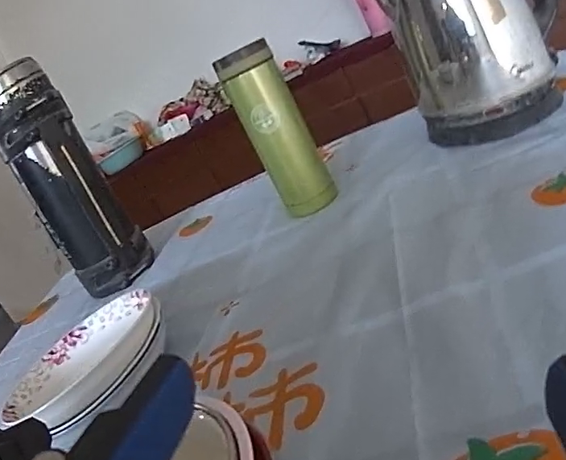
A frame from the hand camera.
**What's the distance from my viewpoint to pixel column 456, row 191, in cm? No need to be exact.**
Roughly 39cm

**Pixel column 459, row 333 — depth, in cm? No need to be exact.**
Roughly 25cm

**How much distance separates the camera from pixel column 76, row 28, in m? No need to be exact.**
Roughly 2.59m

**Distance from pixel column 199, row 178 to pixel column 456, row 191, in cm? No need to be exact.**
Roughly 213cm

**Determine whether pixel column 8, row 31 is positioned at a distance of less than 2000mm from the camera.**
No

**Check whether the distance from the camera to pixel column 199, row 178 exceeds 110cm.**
Yes

